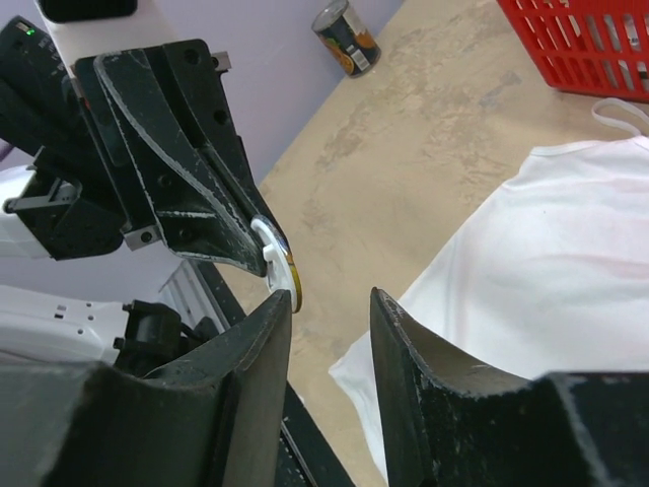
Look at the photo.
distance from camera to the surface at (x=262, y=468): 88 mm
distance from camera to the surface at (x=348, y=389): 410 mm
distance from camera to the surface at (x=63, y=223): 281 mm
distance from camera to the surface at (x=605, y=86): 370 mm
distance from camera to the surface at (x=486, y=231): 399 mm
